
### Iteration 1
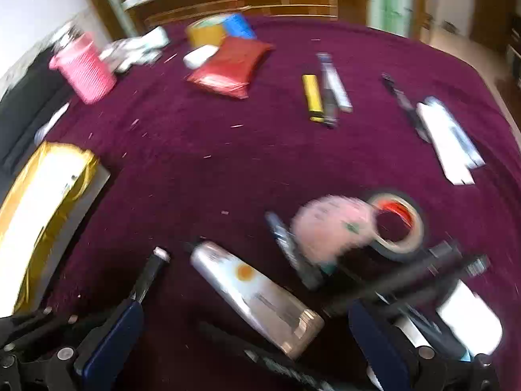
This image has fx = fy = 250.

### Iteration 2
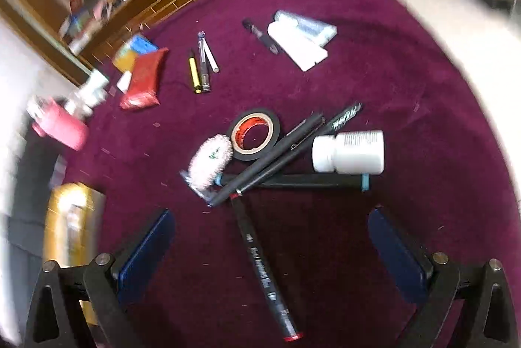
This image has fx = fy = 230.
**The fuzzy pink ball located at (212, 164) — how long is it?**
Somewhere around 6.2cm.

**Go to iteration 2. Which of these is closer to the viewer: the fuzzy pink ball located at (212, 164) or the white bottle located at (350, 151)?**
Pretty sure it's the white bottle.

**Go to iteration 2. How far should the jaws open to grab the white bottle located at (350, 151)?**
Approximately 3.4cm.

